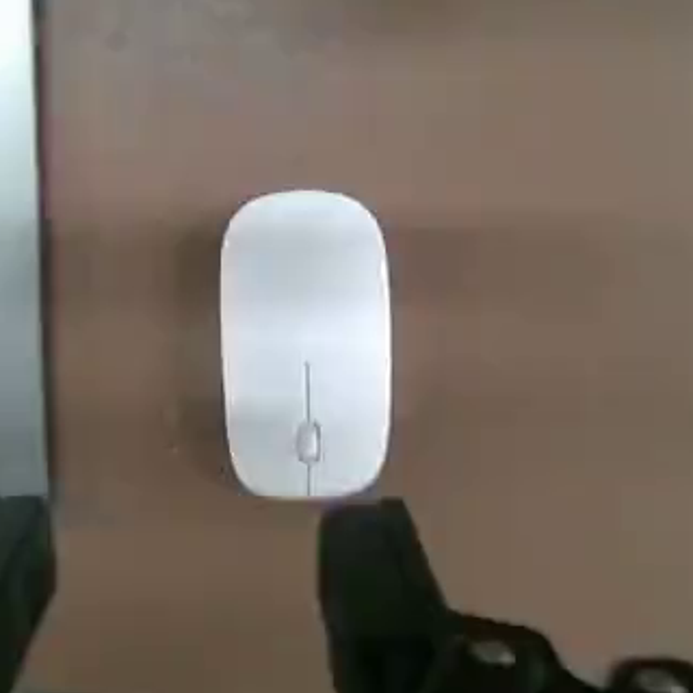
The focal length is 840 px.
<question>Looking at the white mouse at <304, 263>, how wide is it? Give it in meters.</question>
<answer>It measures about 0.059 m.</answer>
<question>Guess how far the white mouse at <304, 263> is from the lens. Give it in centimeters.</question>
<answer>About 29.1 cm.</answer>
